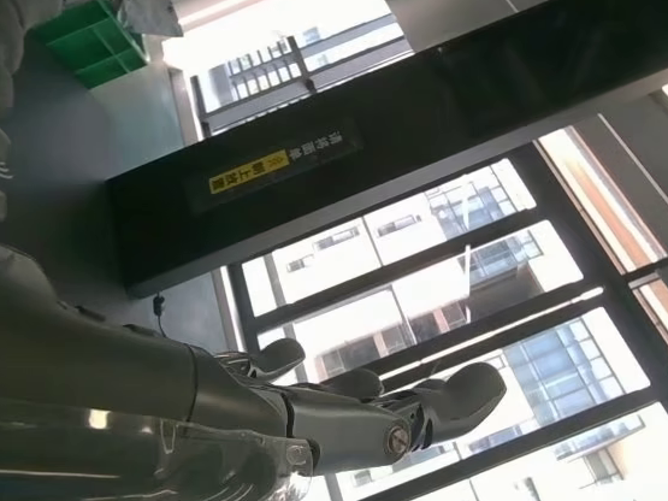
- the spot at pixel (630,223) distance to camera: 107 in
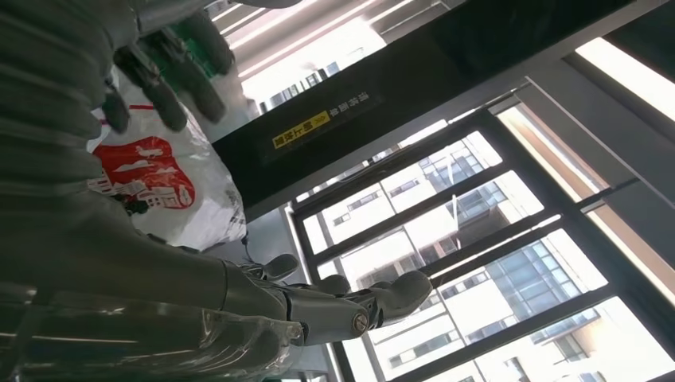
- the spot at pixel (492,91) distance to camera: 20 in
